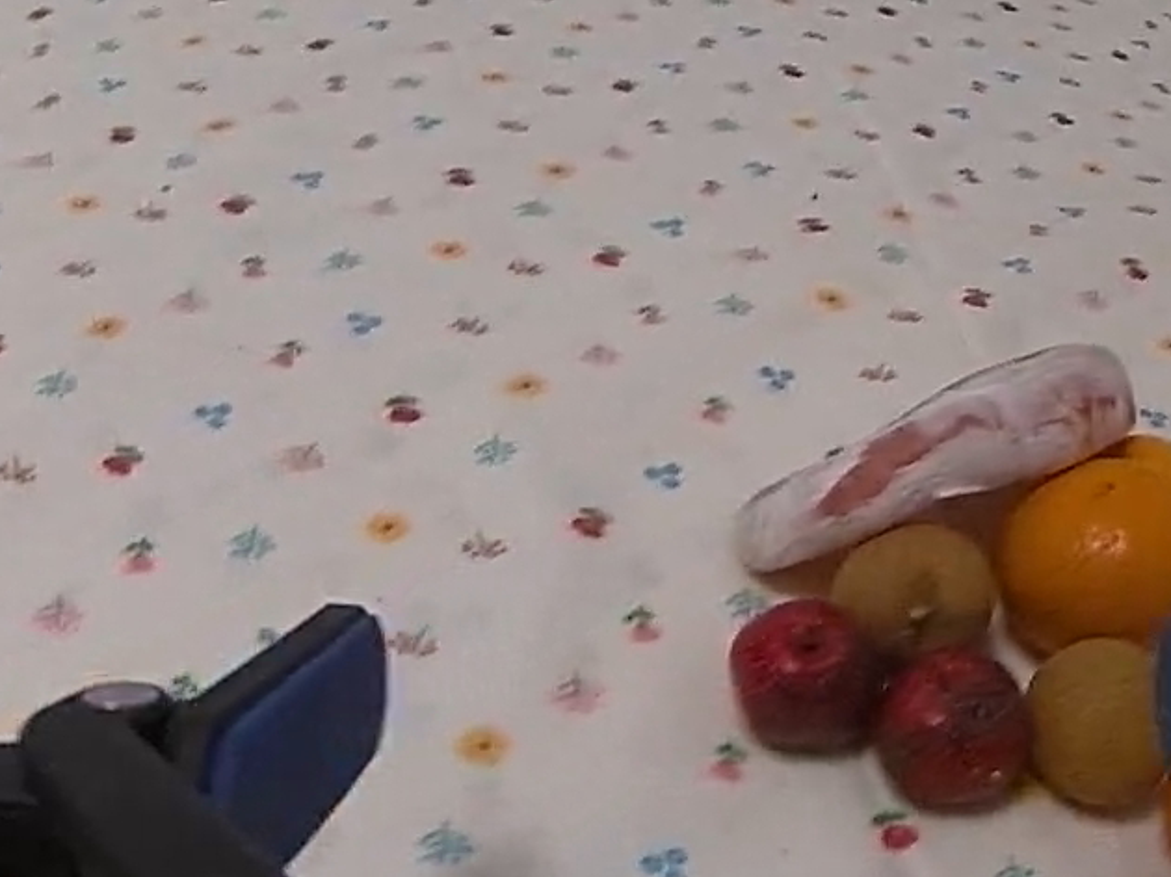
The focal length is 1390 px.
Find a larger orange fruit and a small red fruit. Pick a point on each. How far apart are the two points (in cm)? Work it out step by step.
Larger orange fruit: at (1106, 545), depth ≈ 23.2 cm
Small red fruit: at (807, 679), depth ≈ 21.1 cm
Gap across the image ≈ 5.5 cm
Depth gap = 23.2 − 21.1 = 2.1 cm
Distance = √(gap across the image² + depth gap²) = √(5.5² + 2.1²) = 5.9 cm
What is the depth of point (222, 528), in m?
0.229
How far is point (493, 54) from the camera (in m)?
0.394
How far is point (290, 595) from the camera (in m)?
0.222
